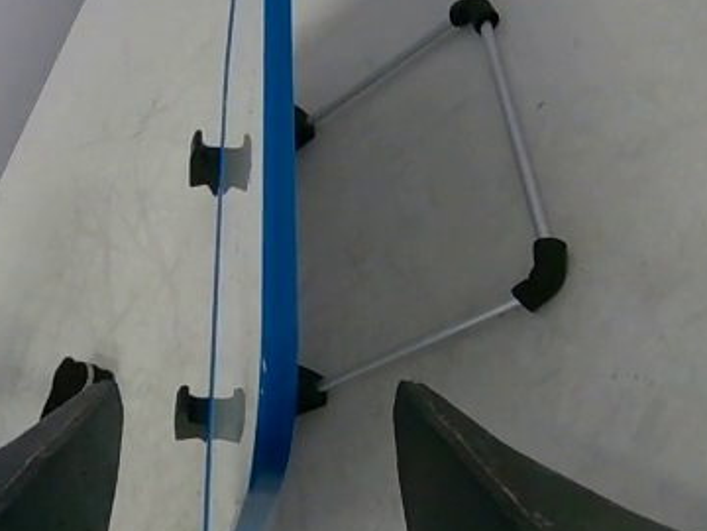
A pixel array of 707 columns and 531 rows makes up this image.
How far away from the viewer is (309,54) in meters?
0.434

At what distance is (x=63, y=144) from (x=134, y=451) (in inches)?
13.94

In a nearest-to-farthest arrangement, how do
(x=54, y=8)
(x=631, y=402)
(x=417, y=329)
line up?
(x=631, y=402), (x=417, y=329), (x=54, y=8)

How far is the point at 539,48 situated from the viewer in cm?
31.9

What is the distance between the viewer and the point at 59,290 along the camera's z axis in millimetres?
528

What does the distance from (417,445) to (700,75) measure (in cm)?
19.1

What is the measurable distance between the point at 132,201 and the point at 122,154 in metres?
0.061

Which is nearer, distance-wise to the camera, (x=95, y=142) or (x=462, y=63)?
(x=462, y=63)

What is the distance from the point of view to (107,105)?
612 mm

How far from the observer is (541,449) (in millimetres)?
243

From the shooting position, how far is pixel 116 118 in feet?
1.915

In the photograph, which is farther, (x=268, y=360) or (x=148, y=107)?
(x=148, y=107)

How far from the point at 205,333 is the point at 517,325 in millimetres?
180

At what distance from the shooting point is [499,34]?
1.106 ft

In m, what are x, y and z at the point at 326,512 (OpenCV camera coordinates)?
(-0.010, 0.094, 0.287)

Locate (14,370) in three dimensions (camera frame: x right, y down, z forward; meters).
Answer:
(-0.245, 0.075, 0.524)

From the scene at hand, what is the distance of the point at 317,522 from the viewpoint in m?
0.288

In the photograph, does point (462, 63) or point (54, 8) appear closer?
point (462, 63)

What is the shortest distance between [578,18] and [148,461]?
279 millimetres

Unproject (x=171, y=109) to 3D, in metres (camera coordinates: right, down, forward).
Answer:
(-0.126, -0.107, 0.524)

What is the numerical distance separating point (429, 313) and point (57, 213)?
396 millimetres

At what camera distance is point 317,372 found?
321 mm

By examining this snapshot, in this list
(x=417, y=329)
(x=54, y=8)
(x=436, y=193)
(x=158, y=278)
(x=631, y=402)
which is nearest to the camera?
(x=631, y=402)
